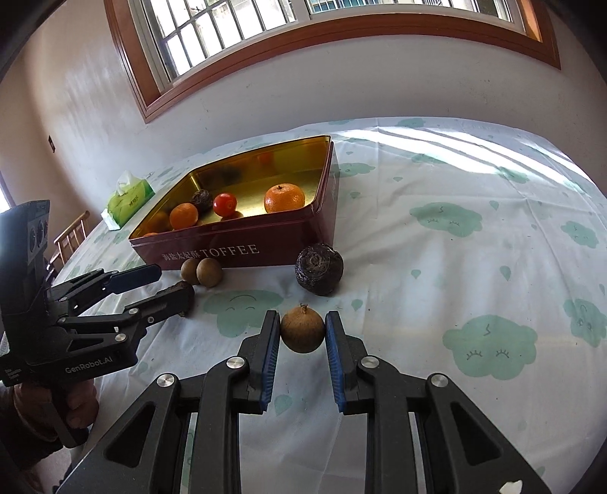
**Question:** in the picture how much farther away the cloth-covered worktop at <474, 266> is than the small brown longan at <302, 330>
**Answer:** Estimated 3.1 centimetres.

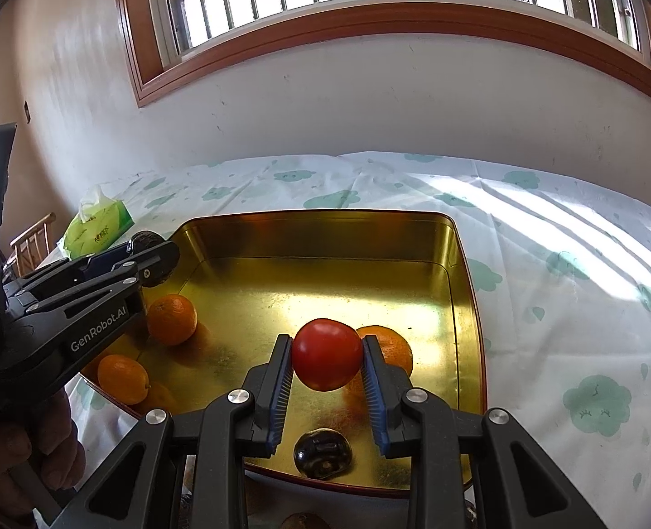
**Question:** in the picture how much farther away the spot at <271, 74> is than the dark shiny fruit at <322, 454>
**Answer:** Estimated 39.9 centimetres.

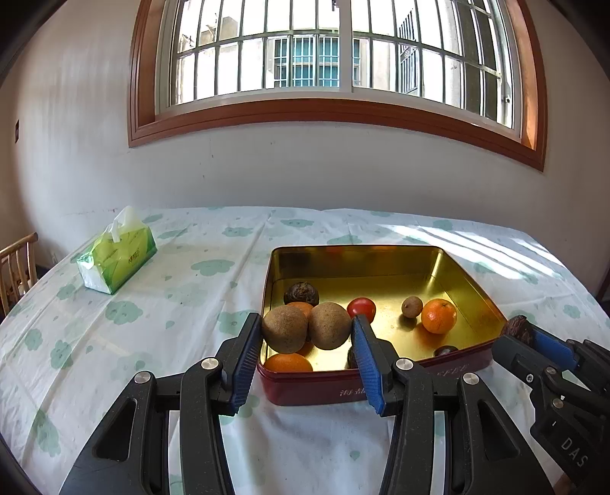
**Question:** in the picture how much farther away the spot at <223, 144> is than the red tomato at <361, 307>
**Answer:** Estimated 37.9 centimetres.

